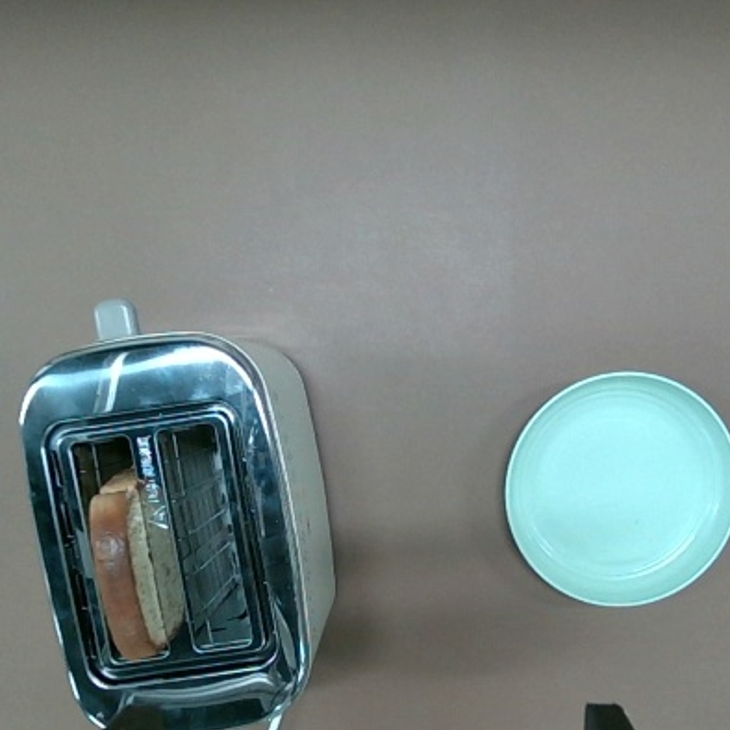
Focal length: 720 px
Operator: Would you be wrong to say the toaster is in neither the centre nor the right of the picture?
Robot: No
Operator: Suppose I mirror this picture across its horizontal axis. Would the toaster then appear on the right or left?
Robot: Left
